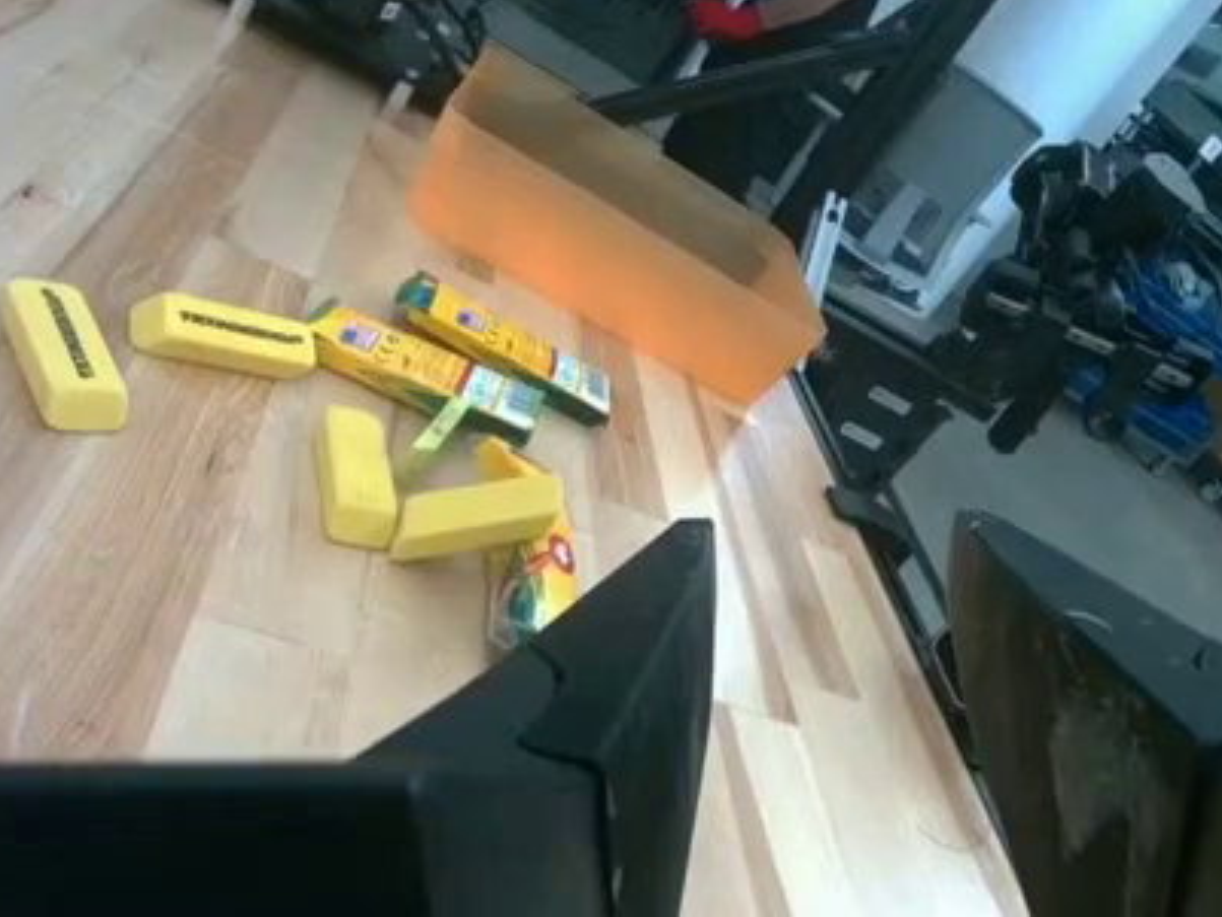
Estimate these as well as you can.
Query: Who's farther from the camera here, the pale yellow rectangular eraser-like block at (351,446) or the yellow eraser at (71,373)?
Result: the pale yellow rectangular eraser-like block
